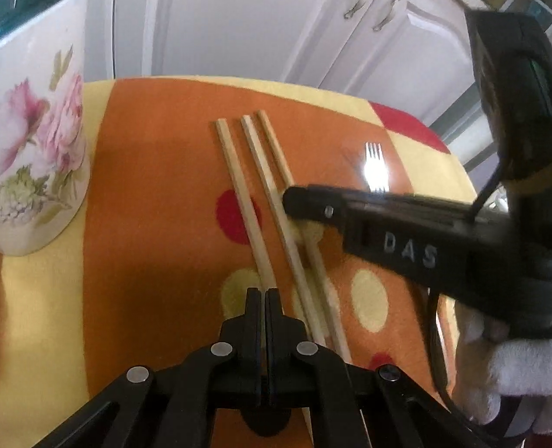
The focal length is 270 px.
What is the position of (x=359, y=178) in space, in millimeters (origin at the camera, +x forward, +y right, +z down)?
(208, 68, -37)

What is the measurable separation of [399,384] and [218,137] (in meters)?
0.172

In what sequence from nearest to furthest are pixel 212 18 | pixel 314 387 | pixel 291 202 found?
pixel 314 387 < pixel 291 202 < pixel 212 18

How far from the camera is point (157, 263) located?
0.127m

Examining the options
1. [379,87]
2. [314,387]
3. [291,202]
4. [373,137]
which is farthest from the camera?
[379,87]

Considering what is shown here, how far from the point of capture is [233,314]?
130 mm

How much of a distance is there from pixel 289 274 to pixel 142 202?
93 millimetres

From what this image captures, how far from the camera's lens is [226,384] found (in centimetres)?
6.6

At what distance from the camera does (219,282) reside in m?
0.135

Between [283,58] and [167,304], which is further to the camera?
[283,58]

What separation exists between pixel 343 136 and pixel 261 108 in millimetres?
76

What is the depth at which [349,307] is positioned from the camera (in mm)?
156

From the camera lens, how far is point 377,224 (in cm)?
7.5

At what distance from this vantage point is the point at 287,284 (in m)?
0.148

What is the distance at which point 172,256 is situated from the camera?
0.431 ft

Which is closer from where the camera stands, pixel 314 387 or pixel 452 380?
pixel 314 387

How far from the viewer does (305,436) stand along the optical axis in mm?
112

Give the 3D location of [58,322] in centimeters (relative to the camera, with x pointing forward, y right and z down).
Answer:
(9.3, -10.7, 4.8)

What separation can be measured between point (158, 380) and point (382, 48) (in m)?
0.648

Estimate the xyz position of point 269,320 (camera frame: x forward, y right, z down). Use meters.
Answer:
(0.098, -0.002, 0.037)

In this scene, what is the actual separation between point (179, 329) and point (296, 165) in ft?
0.431

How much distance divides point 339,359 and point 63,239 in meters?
0.143

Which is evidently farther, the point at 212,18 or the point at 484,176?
the point at 484,176
